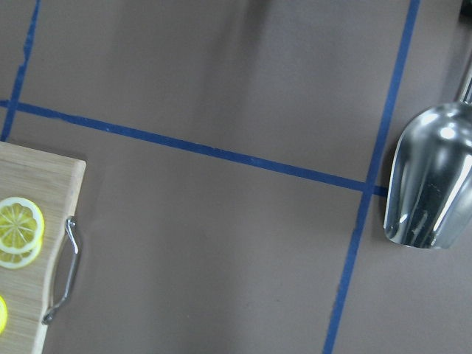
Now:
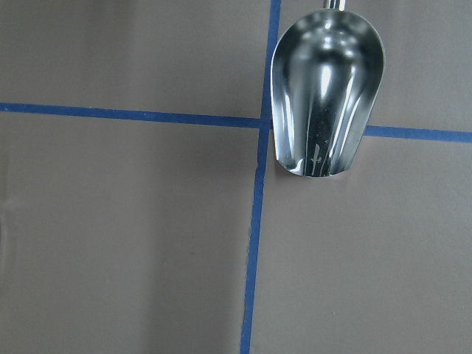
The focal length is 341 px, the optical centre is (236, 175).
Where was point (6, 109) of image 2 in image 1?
[107, 129]
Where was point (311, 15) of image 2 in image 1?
[443, 105]
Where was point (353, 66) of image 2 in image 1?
[470, 155]
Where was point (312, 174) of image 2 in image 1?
[410, 244]
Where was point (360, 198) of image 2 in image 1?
[447, 272]
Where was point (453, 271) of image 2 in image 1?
out of view
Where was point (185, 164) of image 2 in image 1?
[284, 213]
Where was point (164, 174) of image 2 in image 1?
[262, 220]
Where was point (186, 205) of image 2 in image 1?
[279, 253]
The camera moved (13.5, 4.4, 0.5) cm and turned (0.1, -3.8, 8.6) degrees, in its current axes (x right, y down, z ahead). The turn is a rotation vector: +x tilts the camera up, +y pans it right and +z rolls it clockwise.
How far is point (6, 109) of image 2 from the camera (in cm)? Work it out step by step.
In image 1: (107, 129)
Lens distortion: small
Without the rotation = (107, 129) rotated by (-0.1, 3.8, -8.6) degrees = (127, 148)
Disparity in x = 127 - 6 = 121 px
Pixels from centre = 127 - 236 = -109 px
Depth = (focal length * move right - pixels from centre * move ahead) / disparity = (341 * 13.5 - (-109) * 0.5) / 121 = (4603.5 - (-54.5)) / 121 = 4658 / 121 = 38.5 cm
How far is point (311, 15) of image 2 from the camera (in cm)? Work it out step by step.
In image 1: (443, 105)
Lens distortion: small
Without the rotation = (443, 105) rotated by (-0.1, 3.8, -8.6) degrees = (462, 69)
Disparity in x = 462 - 311 = 151 px
Pixels from centre = 462 - 236 = 226 px
Depth = (focal length * move right - pixels from centre * move ahead) / disparity = (341 * 13.5 - 226 * 0.5) / 151 = (4603.5 - 113) / 151 = 4490.5 / 151 = 29.7 cm
